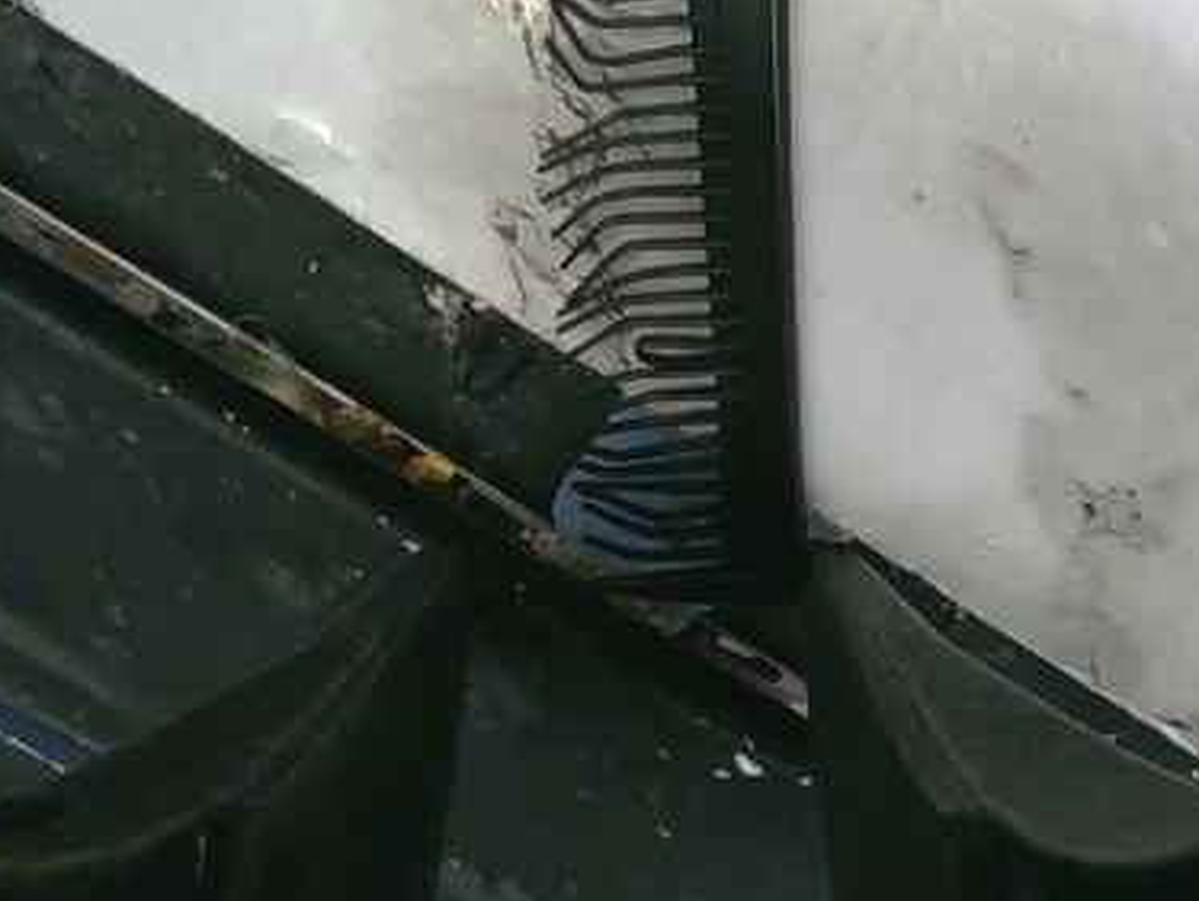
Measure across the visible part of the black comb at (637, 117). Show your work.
Physical span ≈ 2.4 cm
Opposite edges: (545, 120), (786, 114)
Span in pixels = √((786 − 545)² + (120 − 114)²) = 241 px
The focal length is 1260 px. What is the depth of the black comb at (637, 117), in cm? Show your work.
Depth = focal length × physical span ÷ span in pixels = 1260 × 2.4 ÷ 241 = 12.5 cm
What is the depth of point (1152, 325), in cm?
12.5
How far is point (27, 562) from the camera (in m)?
0.161
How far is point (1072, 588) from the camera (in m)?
0.139
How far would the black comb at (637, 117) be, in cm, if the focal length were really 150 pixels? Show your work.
Depth = focal length × physical span ÷ span in pixels = 150 × 2.4 ÷ 241 = 1.5 cm
